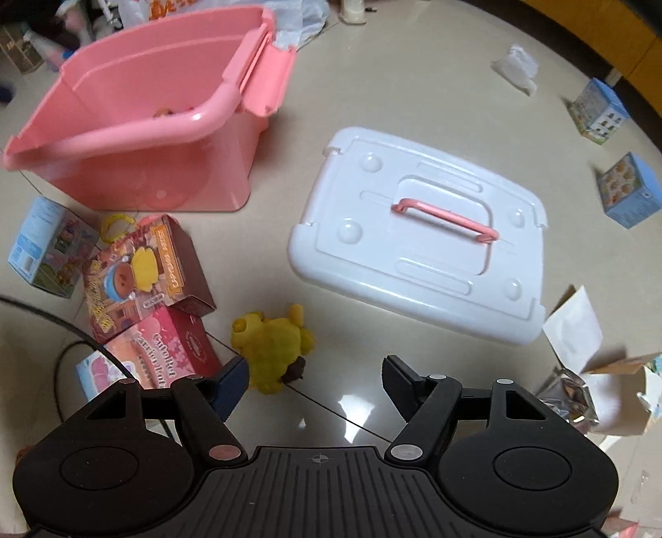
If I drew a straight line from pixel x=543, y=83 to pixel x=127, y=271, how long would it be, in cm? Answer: 77 cm
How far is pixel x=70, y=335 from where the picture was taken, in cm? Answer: 28 cm
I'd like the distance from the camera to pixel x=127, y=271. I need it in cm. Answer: 23 cm
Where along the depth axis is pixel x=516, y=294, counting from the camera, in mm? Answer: 268 mm
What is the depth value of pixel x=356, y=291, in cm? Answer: 27 cm
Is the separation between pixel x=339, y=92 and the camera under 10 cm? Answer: no
